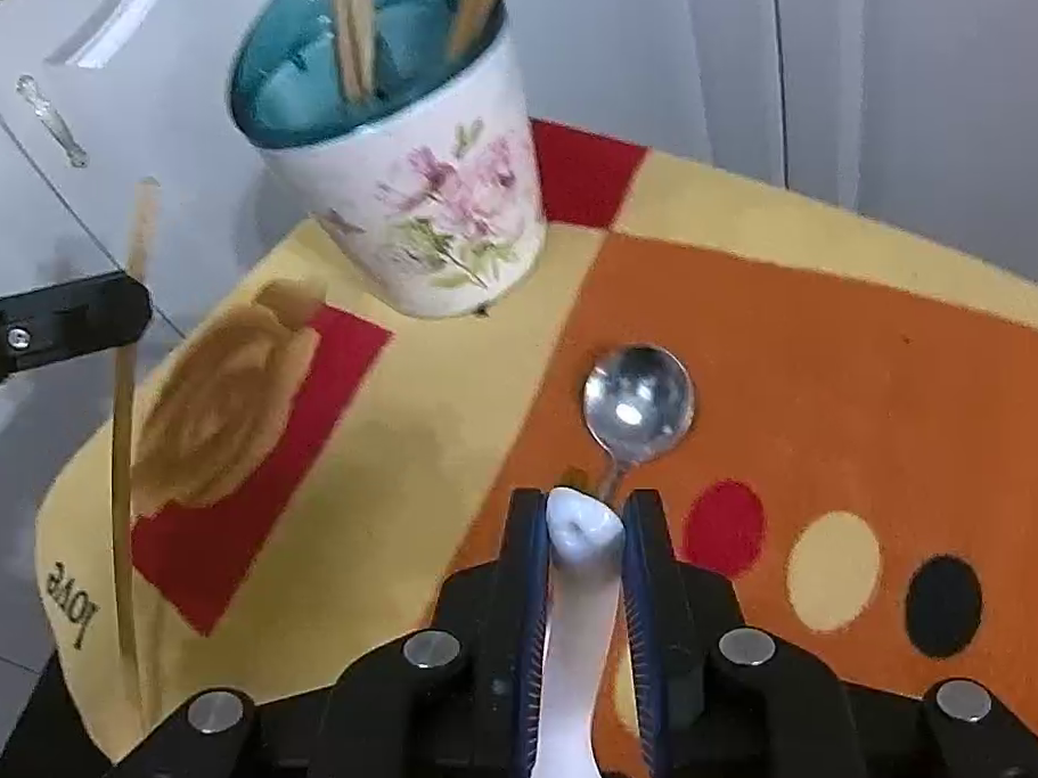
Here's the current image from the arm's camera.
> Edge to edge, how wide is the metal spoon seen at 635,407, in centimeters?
I'd estimate 4.0 cm.
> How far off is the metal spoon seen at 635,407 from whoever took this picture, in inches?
The depth is 9.6 in.
